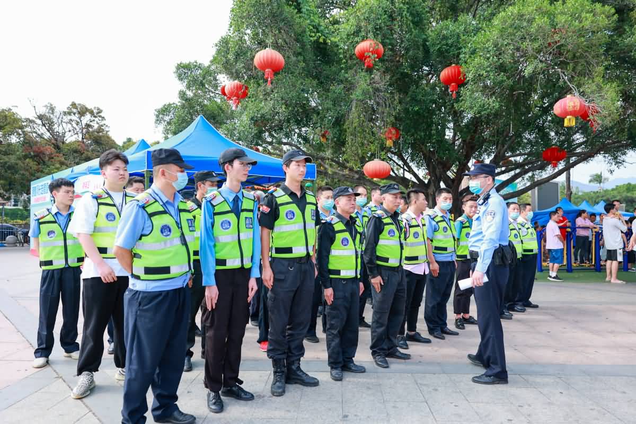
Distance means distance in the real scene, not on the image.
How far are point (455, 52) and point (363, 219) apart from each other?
6.82 meters

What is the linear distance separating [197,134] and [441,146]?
318 inches

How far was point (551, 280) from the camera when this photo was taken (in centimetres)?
1085

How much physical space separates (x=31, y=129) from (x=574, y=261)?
3229cm

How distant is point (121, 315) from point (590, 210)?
19.2 meters

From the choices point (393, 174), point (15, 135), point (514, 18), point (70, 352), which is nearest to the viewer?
point (70, 352)

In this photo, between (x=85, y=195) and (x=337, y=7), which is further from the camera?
(x=337, y=7)

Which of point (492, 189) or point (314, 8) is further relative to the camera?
point (314, 8)

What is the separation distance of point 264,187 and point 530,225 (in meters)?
5.58

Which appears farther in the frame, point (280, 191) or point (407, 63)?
point (407, 63)

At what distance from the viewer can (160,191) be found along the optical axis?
118 inches

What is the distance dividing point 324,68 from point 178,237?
10251 millimetres

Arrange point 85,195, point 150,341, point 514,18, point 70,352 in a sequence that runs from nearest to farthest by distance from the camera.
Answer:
point 150,341, point 85,195, point 70,352, point 514,18

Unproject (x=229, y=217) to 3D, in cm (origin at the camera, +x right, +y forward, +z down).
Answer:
(-73, 345, 5)

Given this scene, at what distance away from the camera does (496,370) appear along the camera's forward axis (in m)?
3.88

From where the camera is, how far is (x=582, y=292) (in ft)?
29.3

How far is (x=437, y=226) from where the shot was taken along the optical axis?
5.86 meters

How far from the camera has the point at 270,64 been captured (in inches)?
344

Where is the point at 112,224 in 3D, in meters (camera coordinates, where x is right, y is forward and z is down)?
(-1.80, 3.70, 0.11)

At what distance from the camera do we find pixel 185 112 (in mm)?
17766

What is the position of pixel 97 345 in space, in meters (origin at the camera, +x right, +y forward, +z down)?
(-1.94, 3.71, 1.18)

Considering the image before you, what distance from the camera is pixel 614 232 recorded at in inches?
400

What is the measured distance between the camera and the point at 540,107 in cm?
1151
